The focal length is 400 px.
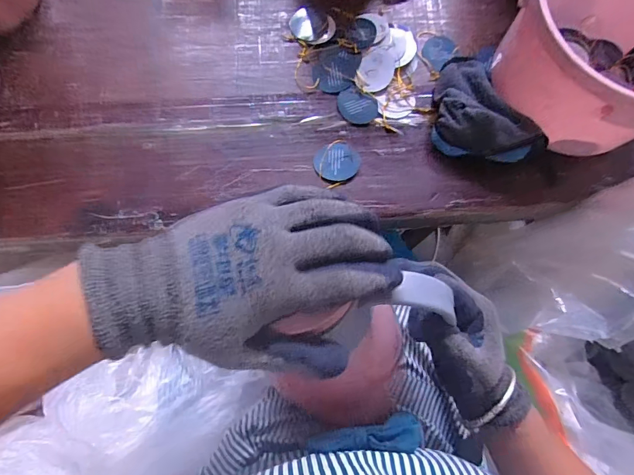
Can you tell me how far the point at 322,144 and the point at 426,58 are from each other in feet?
0.610

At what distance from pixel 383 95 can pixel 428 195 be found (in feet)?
0.454

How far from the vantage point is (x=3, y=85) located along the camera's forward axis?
472 millimetres

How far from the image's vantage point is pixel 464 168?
48.1 centimetres

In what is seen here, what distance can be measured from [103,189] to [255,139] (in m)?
0.182

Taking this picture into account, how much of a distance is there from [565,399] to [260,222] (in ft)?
1.359

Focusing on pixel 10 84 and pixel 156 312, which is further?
pixel 10 84

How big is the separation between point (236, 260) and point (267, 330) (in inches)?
1.77

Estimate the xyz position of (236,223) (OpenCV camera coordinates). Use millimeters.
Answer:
(-46, -8, 226)

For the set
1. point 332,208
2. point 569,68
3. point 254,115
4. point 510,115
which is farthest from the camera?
point 254,115

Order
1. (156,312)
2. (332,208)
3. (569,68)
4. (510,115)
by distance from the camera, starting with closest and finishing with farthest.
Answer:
(156,312) < (332,208) < (569,68) < (510,115)

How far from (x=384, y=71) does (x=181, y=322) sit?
0.413 m

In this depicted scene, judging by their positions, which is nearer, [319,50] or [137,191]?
[137,191]

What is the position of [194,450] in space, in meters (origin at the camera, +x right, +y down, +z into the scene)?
(-0.115, 0.199, 0.370)

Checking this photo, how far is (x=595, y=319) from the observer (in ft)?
1.436

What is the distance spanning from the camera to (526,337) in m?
0.477

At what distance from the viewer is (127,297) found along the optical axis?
0.698 feet

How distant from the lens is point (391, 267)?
250mm

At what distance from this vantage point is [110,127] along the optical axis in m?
0.471

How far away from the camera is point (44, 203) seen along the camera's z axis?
43.9 cm

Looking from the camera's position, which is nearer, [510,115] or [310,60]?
[510,115]

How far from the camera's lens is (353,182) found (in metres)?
0.471

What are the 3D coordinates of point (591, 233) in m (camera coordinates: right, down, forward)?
(0.320, -0.005, 0.464)
